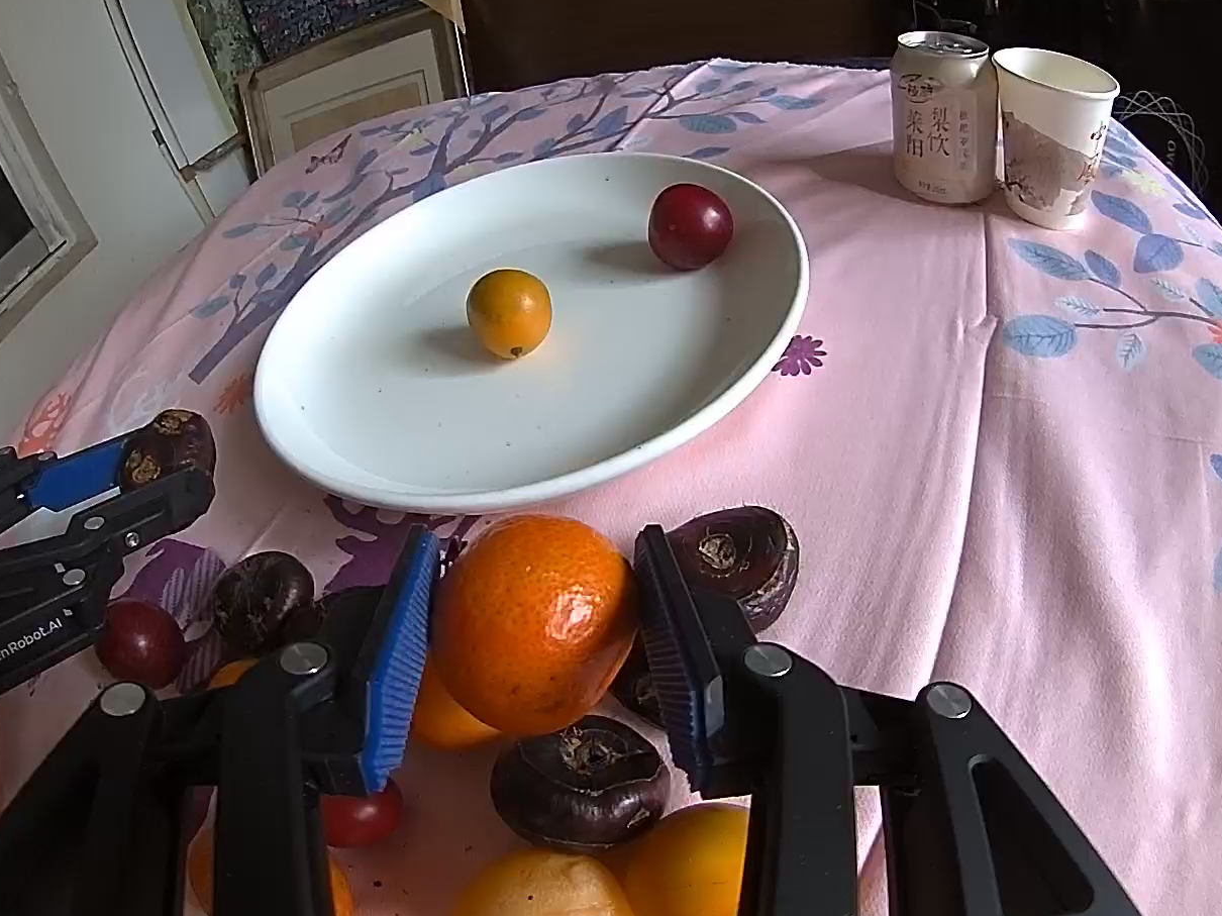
> Tell me how wide the yellow fruit at (509, 305) is.
A. 0.7 in
B. 1.4 in
B. 1.4 in
> What depth does the camera see the yellow fruit at (509, 305) at?
A. 10.2 in
B. 6.5 in
A. 10.2 in
> how far away is the drink can at (946, 114) from the camera in this shot
A. 9.8 in
B. 18.4 in
A. 9.8 in
